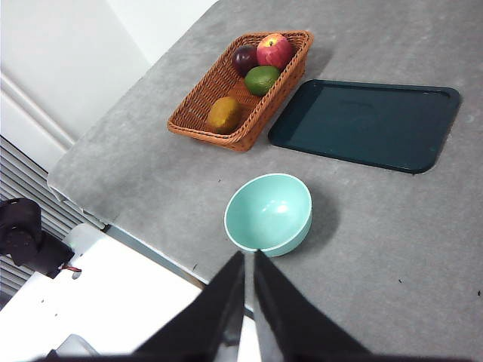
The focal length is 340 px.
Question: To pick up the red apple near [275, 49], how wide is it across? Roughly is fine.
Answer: The red apple near [275, 49] is approximately 7 centimetres in width.

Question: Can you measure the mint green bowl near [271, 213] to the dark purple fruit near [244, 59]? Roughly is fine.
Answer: The estimated distance from the dark purple fruit near [244, 59] to the mint green bowl near [271, 213] is 34 centimetres.

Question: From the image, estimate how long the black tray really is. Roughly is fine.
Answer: Measured along its longest side, the black tray is about 27 centimetres.

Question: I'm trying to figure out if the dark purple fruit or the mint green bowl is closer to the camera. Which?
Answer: Of the dark purple fruit and the mint green bowl, the one in front from the camera's view is the mint green bowl.

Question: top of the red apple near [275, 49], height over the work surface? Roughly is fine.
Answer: Measured up from the work surface, the highest point of the red apple near [275, 49] is at 8 centimetres.

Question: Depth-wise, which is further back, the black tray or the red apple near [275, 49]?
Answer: When the black tray and the red apple near [275, 49] are compared by camera distance, the farther is the red apple.

